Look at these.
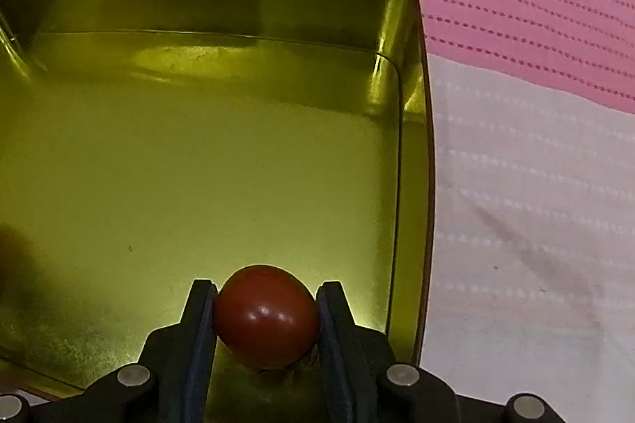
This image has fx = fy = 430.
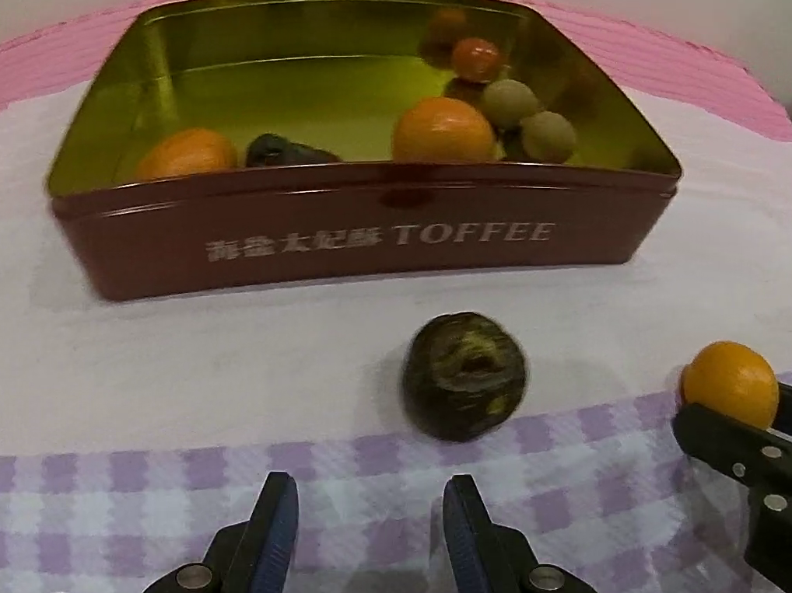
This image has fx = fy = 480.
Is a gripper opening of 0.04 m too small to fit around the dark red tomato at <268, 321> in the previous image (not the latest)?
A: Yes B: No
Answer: B
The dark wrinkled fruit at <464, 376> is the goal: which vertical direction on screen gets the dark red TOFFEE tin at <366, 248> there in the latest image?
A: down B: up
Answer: A
